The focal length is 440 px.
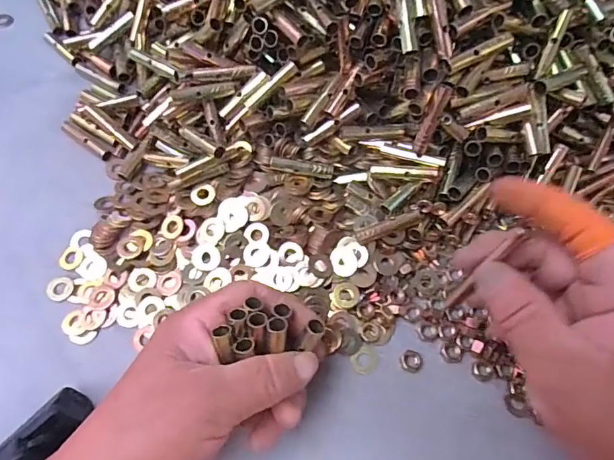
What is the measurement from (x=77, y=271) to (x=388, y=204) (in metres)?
0.206

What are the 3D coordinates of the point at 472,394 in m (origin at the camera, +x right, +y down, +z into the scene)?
(0.100, 0.099, 0.265)

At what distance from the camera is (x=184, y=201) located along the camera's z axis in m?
0.305

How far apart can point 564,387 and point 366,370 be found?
117mm

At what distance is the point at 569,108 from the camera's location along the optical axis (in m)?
0.289

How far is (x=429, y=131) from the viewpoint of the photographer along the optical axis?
0.281 metres

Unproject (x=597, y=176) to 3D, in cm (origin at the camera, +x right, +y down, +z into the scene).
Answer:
(20.1, -3.7, 30.4)

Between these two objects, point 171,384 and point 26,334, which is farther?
point 26,334

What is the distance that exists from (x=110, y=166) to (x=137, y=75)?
82 millimetres

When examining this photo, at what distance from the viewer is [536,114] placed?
28.3cm

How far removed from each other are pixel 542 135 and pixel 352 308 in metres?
0.166

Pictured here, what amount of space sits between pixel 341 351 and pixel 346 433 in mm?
46

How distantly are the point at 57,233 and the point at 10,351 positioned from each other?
0.079 metres

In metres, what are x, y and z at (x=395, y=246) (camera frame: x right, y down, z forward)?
(0.058, 0.011, 0.290)

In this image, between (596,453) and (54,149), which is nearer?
(596,453)

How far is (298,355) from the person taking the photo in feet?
0.725

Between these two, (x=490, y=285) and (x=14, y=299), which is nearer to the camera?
(x=490, y=285)

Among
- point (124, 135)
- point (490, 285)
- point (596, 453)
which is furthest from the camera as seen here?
point (124, 135)

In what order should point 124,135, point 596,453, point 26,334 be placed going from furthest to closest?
point 124,135 > point 26,334 > point 596,453

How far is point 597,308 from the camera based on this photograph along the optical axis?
0.596 feet

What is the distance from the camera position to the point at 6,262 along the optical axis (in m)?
0.283

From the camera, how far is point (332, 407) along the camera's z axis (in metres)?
0.259

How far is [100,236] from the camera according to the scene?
11.78 inches
